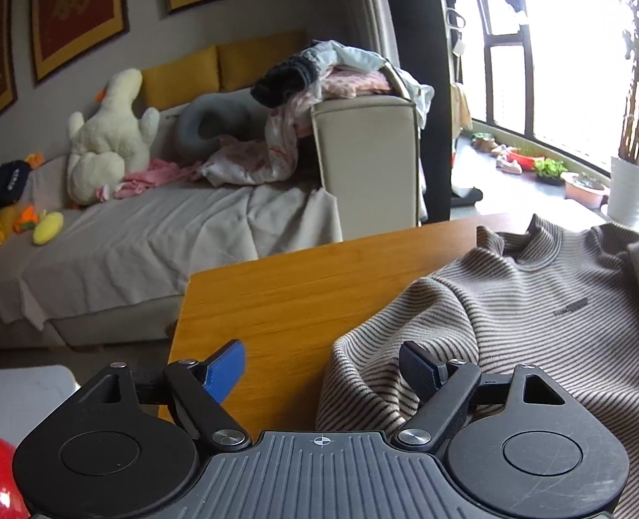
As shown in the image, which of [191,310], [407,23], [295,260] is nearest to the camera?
[191,310]

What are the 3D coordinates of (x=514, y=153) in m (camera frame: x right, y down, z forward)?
(1.638, -0.904, 2.174)

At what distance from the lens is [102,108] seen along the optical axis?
3.269 feet

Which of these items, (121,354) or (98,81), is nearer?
(121,354)

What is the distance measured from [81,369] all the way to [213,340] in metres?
1.059

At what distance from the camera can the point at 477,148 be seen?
2706 millimetres

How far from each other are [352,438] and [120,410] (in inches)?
2.27

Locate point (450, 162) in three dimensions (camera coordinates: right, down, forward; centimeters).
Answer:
(58.1, -43.4, 127.4)

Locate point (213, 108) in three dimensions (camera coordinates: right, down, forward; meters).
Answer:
(-0.404, -0.581, 1.061)

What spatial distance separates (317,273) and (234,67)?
1.264 metres

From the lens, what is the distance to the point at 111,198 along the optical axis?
1.012 m

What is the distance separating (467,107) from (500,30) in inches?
75.53

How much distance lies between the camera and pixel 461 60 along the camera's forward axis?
301.7 cm

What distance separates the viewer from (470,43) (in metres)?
2.684

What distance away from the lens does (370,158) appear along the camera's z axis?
693 mm

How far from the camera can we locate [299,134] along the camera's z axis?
71.6 cm

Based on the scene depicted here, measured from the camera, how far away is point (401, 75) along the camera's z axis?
79.1 cm

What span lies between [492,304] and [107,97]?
1.501 metres

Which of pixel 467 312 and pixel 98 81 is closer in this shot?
pixel 467 312

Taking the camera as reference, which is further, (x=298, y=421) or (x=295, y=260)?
(x=295, y=260)

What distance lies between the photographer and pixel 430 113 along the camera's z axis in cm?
112.1

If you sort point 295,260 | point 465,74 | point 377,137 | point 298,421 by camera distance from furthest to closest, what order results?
point 465,74
point 377,137
point 295,260
point 298,421

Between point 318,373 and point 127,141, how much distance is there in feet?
4.060
